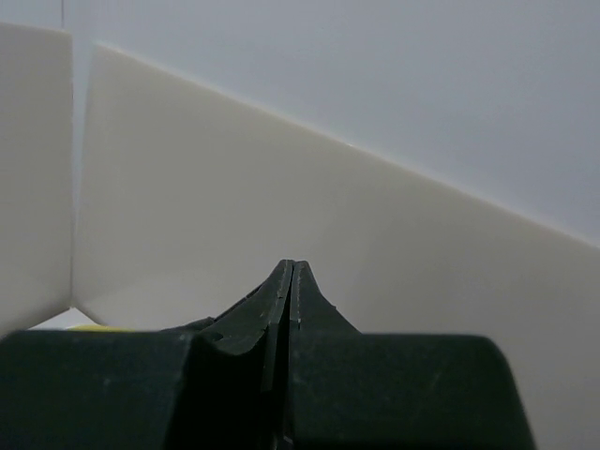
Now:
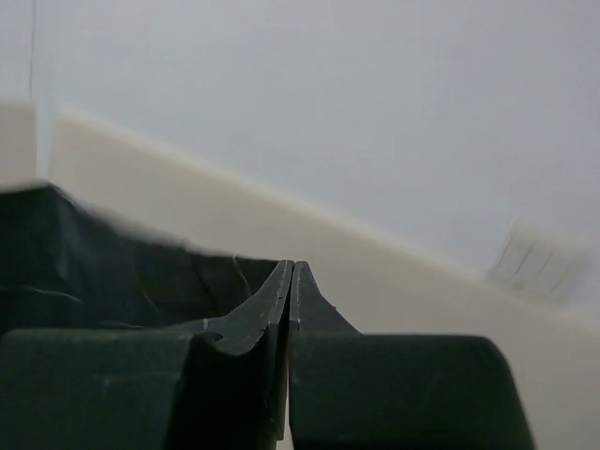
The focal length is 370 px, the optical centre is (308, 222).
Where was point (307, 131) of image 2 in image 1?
[434, 47]
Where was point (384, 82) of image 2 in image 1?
out of view
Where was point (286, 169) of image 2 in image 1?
[399, 99]
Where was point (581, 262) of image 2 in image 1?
out of view
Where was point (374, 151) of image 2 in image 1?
[534, 74]
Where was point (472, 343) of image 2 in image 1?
on the gripper
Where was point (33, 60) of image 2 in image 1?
out of view
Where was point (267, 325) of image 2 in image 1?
on the gripper
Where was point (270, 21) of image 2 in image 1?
out of view
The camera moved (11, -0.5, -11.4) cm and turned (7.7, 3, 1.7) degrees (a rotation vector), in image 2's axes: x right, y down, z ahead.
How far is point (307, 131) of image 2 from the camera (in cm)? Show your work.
Same point in image 1: (434, 47)
Lens distortion: small
Without the rotation = (434, 47) rotated by (-7.7, -3, -1.7) degrees = (403, 104)
Disparity in x = 403 - 307 = 96 px
Pixels from centre = 403 - 308 = 95 px
Depth = (focal length * move right - pixels from centre * move ahead) / disparity = (370 * 11 - 95 * (-11.4)) / 96 = (4070 - (-1083)) / 96 = 5153 / 96 = 53.7 cm
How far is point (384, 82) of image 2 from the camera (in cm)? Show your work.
Same point in image 1: out of view, so can't triangulate
Estimated depth ~ 47.8 cm
